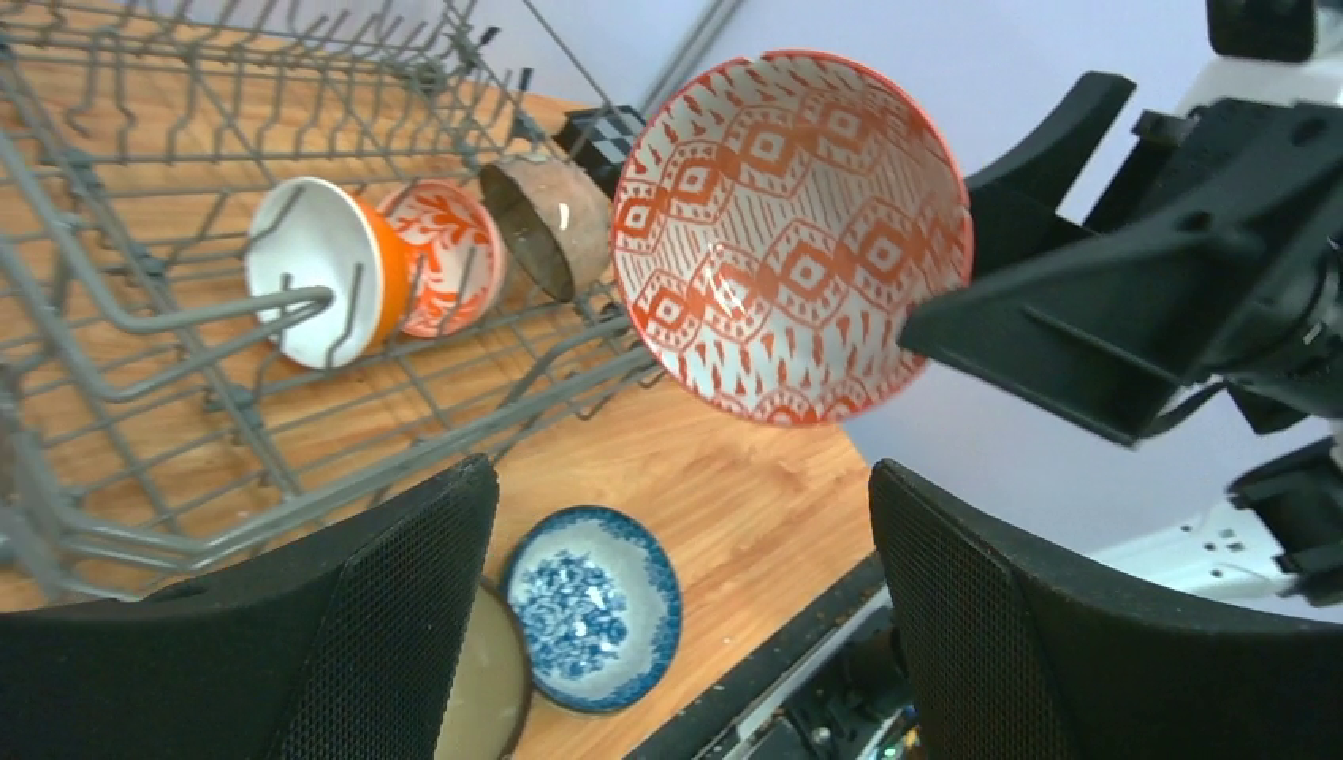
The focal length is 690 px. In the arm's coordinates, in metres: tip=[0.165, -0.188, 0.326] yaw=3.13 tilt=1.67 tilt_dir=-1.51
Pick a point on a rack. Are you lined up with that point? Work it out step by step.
Rack: pixel (194, 450)
Spot straight below the gripper: below the image
Error right in the image ≈ -0.135 m
Error up in the image ≈ 0.160 m
Image right, in the arm's axes = (cos(yaw), sin(yaw)) = (cos(3.13), sin(3.13)) = (-1.000, 0.012)
Image up, in the arm's axes = (-sin(yaw), cos(yaw)) = (-0.012, -1.000)
Move = error right × image right + error up × image up = -0.135 × (-1.000, 0.012) + 0.160 × (-0.012, -1.000) = (0.133, -0.162) m
Target = tip + move = (0.165, -0.188) + (0.133, -0.162) = (0.298, -0.350) m
Length of the move = √(0.133² + (-0.162)²) = 0.210 m
Lined up (within 0.02 m)? 0.210 ≥ 0.02, so no
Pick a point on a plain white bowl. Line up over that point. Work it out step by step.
Plain white bowl: pixel (319, 244)
Spot straight below the gripper: below the image
Error right in the image ≈ -0.129 m
Error up in the image ≈ 0.265 m
Image right, in the arm's axes = (cos(yaw), sin(yaw)) = (cos(3.13), sin(3.13)) = (-1.000, 0.012)
Image up, in the arm's axes = (-sin(yaw), cos(yaw)) = (-0.012, -1.000)
Move = error right × image right + error up × image up = -0.129 × (-1.000, 0.012) + 0.265 × (-0.012, -1.000) = (0.126, -0.267) m
Target = tip + move = (0.165, -0.188) + (0.126, -0.267) = (0.291, -0.455) m
Length of the move = √(0.126² + (-0.267)²) = 0.295 m
Already lined up (within 0.02 m)? 0.295 ≥ 0.02, so no
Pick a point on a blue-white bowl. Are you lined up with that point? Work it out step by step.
Blue-white bowl: pixel (589, 577)
Spot straight below the gripper: below the image
Error right in the image ≈ 0.109 m
Error up in the image ≈ 0.149 m
Image right, in the arm's axes = (cos(yaw), sin(yaw)) = (cos(3.13), sin(3.13)) = (-1.000, 0.012)
Image up, in the arm's axes = (-sin(yaw), cos(yaw)) = (-0.012, -1.000)
Move = error right × image right + error up × image up = 0.109 × (-1.000, 0.012) + 0.149 × (-0.012, -1.000) = (-0.111, -0.148) m
Target = tip + move = (0.165, -0.188) + (-0.111, -0.148) = (0.054, -0.336) m
Length of the move = √((-0.111)² + (-0.148)²) = 0.185 m
Lined up (within 0.02 m)? 0.185 ≥ 0.02, so no
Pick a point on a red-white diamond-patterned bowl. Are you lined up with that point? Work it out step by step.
Red-white diamond-patterned bowl: pixel (791, 230)
Spot straight below the gripper: below the image
Error right in the image ≈ 0.040 m
Error up in the image ≈ 0.127 m
Image right, in the arm's axes = (cos(yaw), sin(yaw)) = (cos(3.13), sin(3.13)) = (-1.000, 0.012)
Image up, in the arm's axes = (-sin(yaw), cos(yaw)) = (-0.012, -1.000)
Move = error right × image right + error up × image up = 0.040 × (-1.000, 0.012) + 0.127 × (-0.012, -1.000) = (-0.042, -0.127) m
Target = tip + move = (0.165, -0.188) + (-0.042, -0.127) = (0.123, -0.315) m
Length of the move = √((-0.042)² + (-0.127)²) = 0.134 m
Lined up (within 0.02 m)? 0.134 ≥ 0.02, so no
